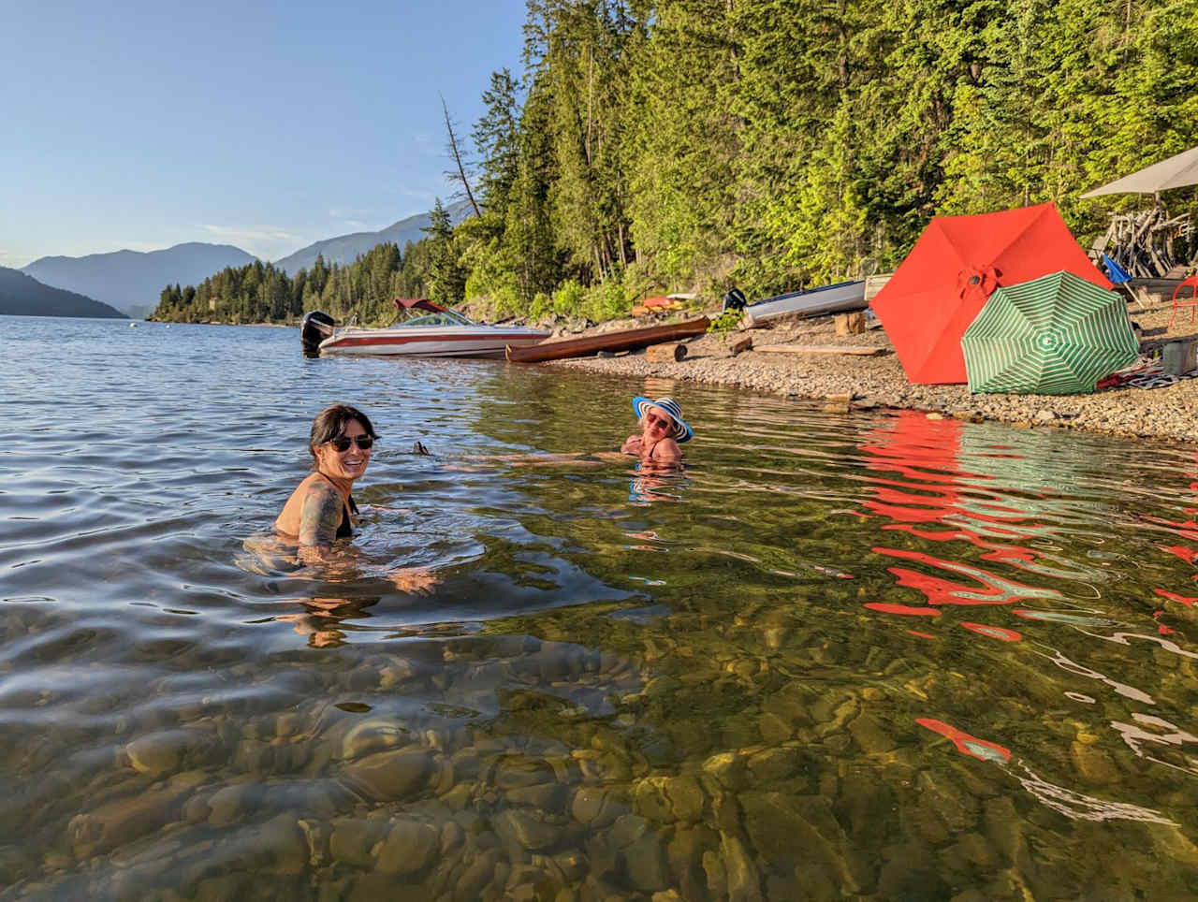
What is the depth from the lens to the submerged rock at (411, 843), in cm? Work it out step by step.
Edges: (380, 846), (439, 846)
Actual size across the line of sight ~ 17.8 cm
Size in pixels = 439 - 380 = 59 px
Focal length ~ 670 px
Depth = focal length * actual size / size in pixels = 670 * 17.8 / 59 = 202.1 cm
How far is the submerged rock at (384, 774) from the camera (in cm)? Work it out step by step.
Edges: (346, 781), (433, 764)
Actual size across the line of sight ~ 31.0 cm
Size in pixels = sqrt((433 - 346)**2 + (781 - 764)**2) = 89 px
Depth = focal length * actual size / size in pixels = 670 * 31.0 / 89 = 233.4 cm
